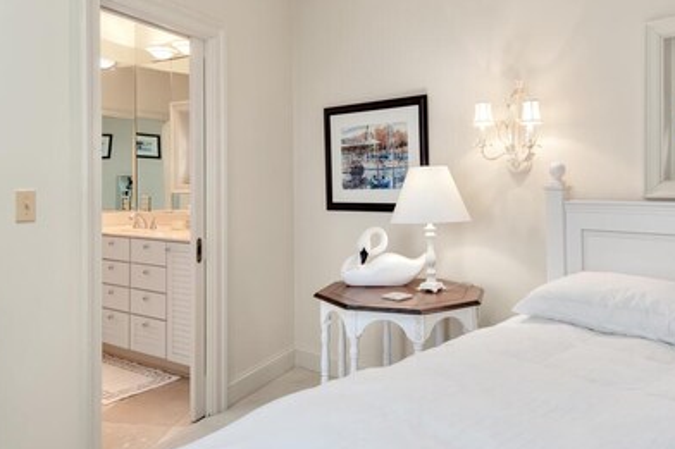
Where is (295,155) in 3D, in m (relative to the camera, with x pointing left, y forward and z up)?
(0.27, 3.53, 0.45)

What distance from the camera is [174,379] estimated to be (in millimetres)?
3650

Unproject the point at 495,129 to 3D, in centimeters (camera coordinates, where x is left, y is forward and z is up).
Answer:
(-79, 272, 48)

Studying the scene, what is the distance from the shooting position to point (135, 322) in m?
3.82

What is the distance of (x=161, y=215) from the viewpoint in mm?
4308

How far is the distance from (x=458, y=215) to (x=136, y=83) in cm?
296

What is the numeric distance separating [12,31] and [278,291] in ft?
6.76

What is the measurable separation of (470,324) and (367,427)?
1422mm

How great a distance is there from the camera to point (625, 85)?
2.33m

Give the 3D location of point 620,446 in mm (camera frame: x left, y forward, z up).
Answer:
(-564, 1130, -438)

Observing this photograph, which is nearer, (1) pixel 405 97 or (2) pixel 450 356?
(2) pixel 450 356

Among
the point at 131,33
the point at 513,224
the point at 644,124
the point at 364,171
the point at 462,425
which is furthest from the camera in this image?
the point at 131,33

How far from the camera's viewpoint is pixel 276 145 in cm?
339

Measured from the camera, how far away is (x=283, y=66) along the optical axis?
11.2 feet

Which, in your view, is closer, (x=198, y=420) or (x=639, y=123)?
(x=639, y=123)

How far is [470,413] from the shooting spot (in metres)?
1.28

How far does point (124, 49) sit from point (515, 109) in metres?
3.08

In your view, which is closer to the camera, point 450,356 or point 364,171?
point 450,356

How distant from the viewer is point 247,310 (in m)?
3.25

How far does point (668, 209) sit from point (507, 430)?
4.76 feet

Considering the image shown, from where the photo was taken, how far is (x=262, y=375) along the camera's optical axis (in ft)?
11.0

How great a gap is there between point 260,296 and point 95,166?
4.59ft

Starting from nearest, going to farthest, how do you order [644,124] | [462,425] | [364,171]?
[462,425] < [644,124] < [364,171]
